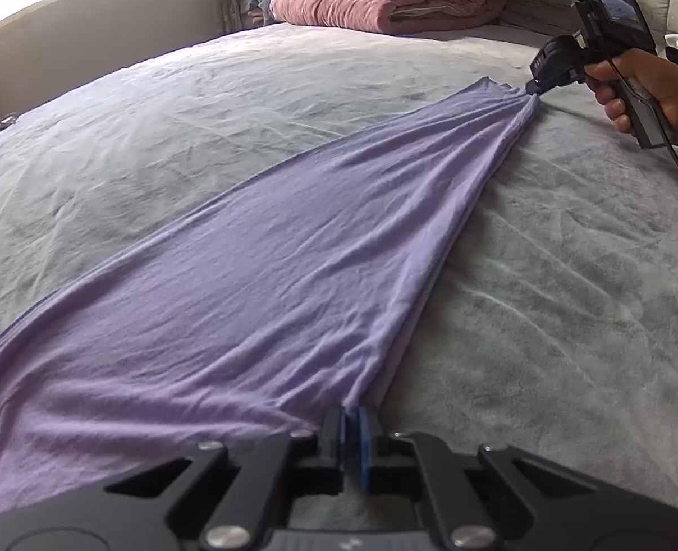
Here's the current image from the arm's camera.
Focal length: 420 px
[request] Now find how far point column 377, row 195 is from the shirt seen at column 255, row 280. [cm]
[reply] roughly 10.8 cm
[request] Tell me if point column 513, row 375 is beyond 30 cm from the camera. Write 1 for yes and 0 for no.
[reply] 0
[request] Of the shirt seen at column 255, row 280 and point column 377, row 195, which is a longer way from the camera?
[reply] point column 377, row 195
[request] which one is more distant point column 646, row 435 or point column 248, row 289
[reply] point column 248, row 289
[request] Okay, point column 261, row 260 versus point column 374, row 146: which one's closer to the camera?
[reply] point column 261, row 260
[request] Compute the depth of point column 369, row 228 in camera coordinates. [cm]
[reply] roughly 25.4 cm
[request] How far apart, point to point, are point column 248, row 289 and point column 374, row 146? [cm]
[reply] roughly 18.8 cm
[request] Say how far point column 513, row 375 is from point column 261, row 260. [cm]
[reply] roughly 14.8 cm
